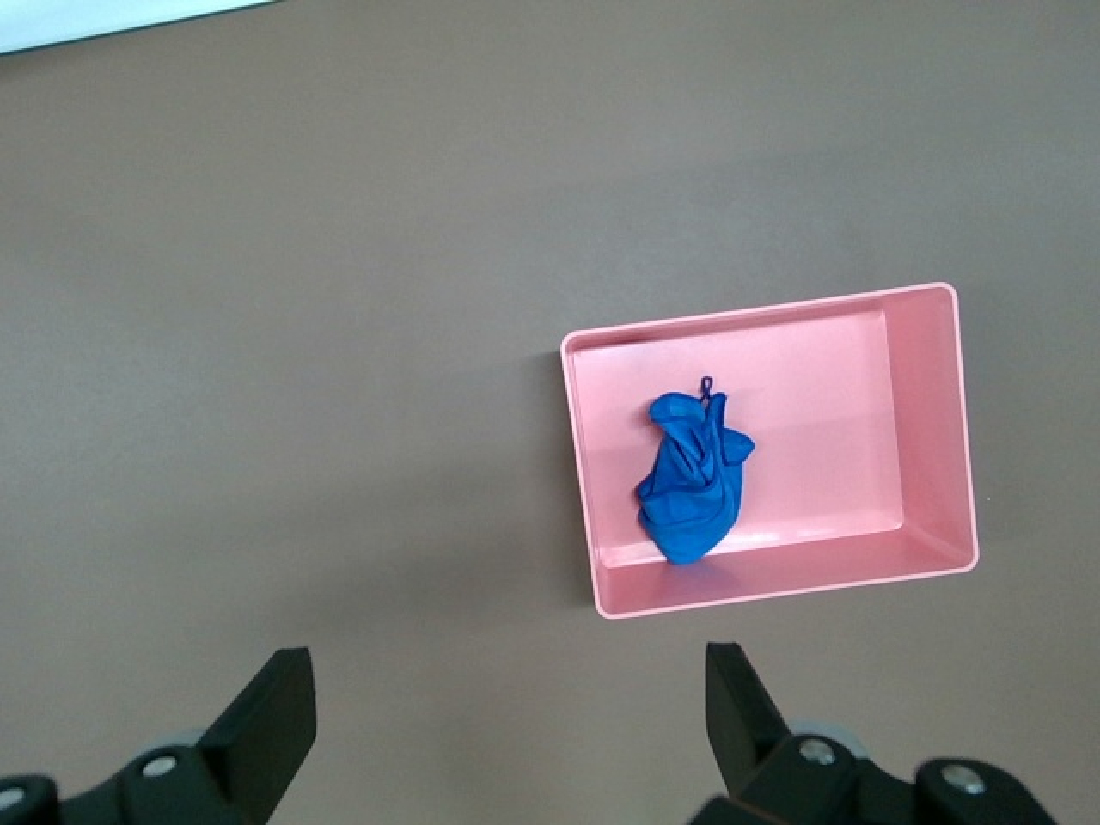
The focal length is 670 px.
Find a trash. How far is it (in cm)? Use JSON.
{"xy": [691, 476], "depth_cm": 60.3}
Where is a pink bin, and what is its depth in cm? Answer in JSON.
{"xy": [928, 432], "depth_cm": 58.7}
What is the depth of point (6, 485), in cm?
65.3
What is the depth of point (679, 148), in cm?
61.5
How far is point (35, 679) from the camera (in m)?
0.671
